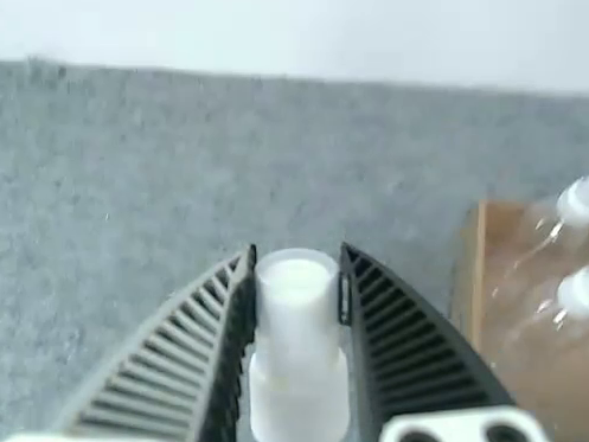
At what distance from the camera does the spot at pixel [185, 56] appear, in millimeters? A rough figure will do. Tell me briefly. The depth is 583 millimetres.
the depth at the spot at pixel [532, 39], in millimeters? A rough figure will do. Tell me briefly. Maybe 549 millimetres.
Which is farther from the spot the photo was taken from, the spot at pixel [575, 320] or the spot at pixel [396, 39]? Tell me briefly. It's the spot at pixel [396, 39].
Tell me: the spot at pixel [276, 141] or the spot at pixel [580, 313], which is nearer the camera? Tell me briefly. The spot at pixel [580, 313] is closer to the camera.
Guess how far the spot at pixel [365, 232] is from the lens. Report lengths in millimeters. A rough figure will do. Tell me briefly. Close to 465 millimetres.
